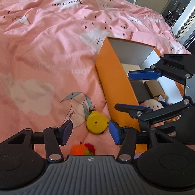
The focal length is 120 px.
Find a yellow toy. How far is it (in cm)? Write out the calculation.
Position in the image: (96, 124)
Opposite edges: (87, 117), (105, 129)
Size in pixels = sqrt((105 - 87)^2 + (129 - 117)^2) = 22 px
True size: about 5.3 cm
Distance from the camera = focal length * true size / size in pixels = 120 * 5.3 / 22 = 28.9 cm
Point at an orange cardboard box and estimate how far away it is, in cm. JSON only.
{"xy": [115, 83], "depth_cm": 28.0}
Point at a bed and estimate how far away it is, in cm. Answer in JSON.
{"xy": [29, 54], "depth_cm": 29.3}
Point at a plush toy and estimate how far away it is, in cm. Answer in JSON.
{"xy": [153, 105], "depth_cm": 28.5}
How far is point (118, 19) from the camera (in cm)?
60.7
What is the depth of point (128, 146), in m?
0.072
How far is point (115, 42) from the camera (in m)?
0.326
